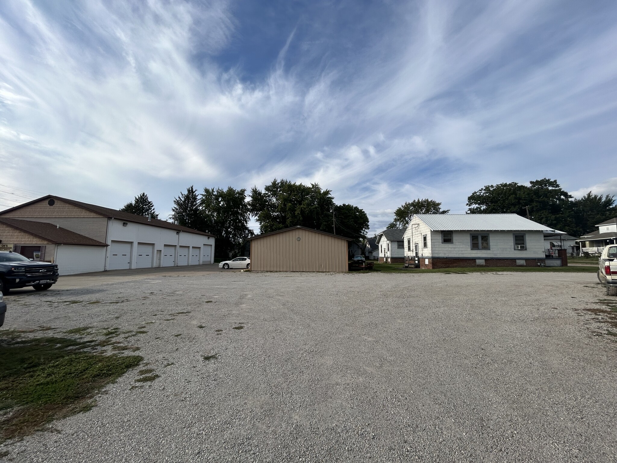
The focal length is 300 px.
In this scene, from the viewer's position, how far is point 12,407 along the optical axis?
118 inches

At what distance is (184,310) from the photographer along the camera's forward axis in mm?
7770

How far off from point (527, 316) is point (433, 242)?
1971 cm

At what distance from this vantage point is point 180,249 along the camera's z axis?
34969 mm

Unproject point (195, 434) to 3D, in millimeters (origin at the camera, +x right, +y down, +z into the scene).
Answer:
(-975, 1751, 2553)

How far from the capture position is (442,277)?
17172 millimetres

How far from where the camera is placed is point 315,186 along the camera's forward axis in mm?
48625

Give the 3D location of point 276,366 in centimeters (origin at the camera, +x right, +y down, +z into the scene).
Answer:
(-44, 185, 404)

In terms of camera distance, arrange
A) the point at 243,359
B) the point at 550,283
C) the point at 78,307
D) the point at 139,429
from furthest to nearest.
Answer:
the point at 550,283 > the point at 78,307 > the point at 243,359 > the point at 139,429

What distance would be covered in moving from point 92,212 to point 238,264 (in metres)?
13.2

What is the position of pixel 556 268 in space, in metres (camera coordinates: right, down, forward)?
(18.99, 2.85, 22.67)

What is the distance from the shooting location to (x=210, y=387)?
3439mm

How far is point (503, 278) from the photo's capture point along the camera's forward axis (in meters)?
15.5

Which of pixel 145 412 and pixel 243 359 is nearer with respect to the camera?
pixel 145 412

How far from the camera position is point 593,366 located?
4.03 meters

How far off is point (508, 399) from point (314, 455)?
222 centimetres

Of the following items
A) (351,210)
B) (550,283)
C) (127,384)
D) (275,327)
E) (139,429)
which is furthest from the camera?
(351,210)

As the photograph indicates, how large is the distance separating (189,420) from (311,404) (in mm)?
1187

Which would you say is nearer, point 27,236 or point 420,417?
point 420,417

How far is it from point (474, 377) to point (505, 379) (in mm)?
357

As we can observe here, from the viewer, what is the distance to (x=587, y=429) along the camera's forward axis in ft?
8.46

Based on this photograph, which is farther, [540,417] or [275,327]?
[275,327]

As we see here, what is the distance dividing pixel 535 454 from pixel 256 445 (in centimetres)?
218
